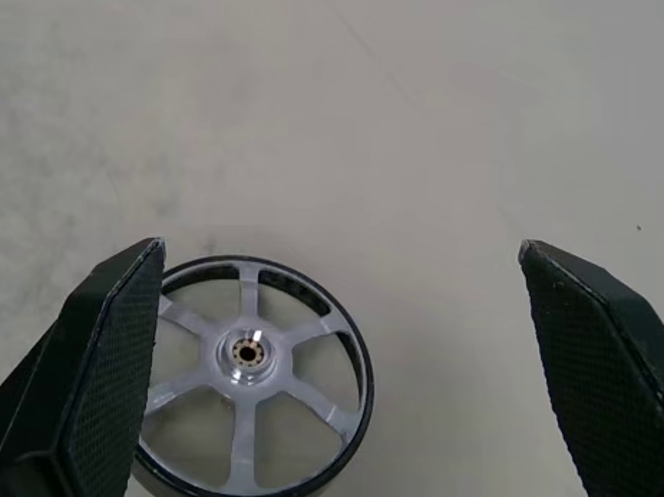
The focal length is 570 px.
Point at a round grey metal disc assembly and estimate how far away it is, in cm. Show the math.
Position in the image: (245, 351)
Opposite edges: (171, 378), (370, 410)
Size in the image = √((370 − 171)² + (410 − 378)²) = 202 px
True size ≈ 5.5 cm
Depth = focal length × true size / size in the image = 570 × 5.5 / 202 = 15.5 cm
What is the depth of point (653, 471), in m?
0.065
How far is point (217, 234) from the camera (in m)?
0.195
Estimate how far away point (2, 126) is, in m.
0.191
